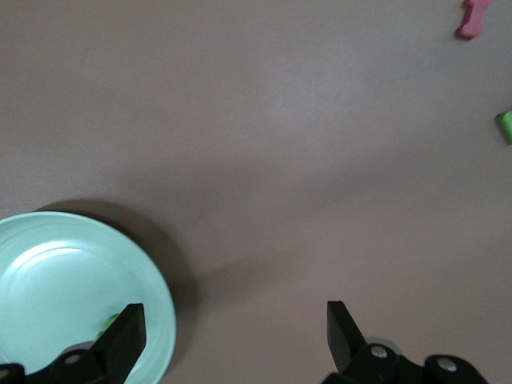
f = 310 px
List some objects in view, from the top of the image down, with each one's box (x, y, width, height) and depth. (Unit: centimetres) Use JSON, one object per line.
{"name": "pink bone-shaped toy", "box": [456, 0, 35, 39], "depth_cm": 25.9}
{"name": "mint green plate", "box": [0, 212, 176, 172], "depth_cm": 27.6}

